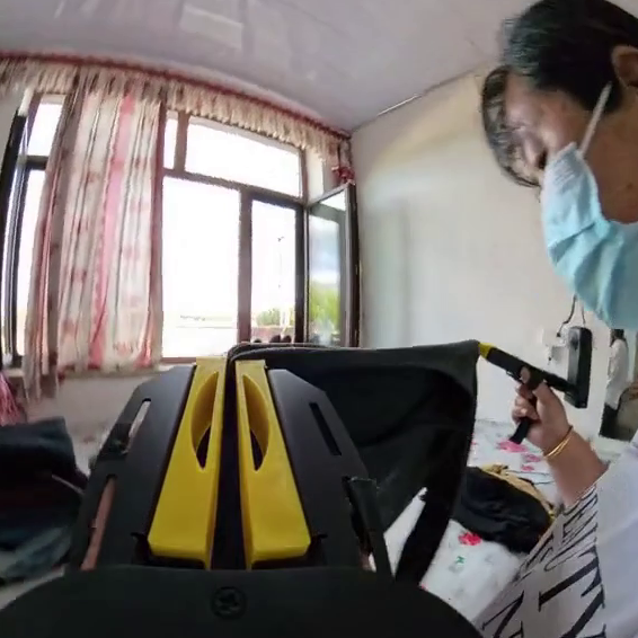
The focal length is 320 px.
How much distance separates the camera from the spot at pixel (40,116)? Reply in plain English. About 1.55 m.
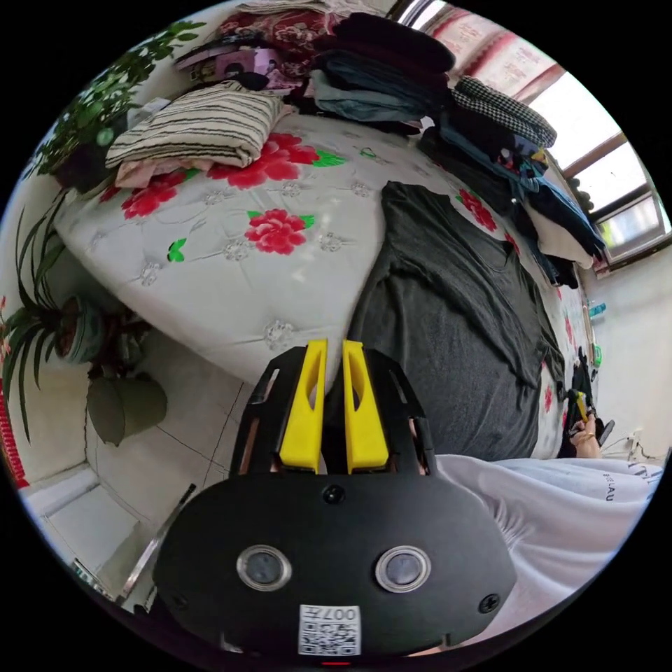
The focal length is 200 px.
How much distance separates the camera from the spot at pixel (493,330)? Reply in plain English. About 0.33 m.
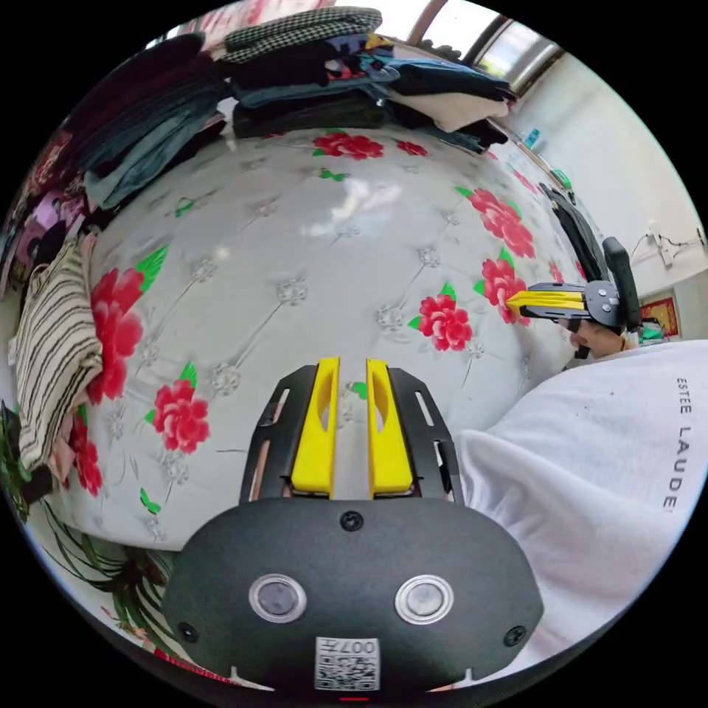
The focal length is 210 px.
How much distance separates the camera from the spot at pixel (237,262)? Reply in plain English. About 0.23 m.
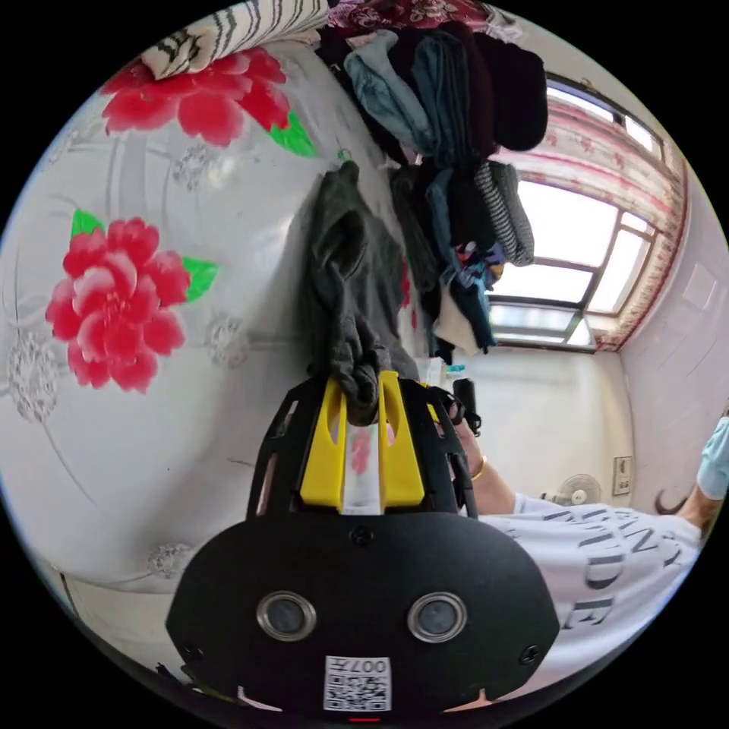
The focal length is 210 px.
How much distance separates the camera from the spot at pixel (321,533)? Reply in plain English. About 0.05 m.
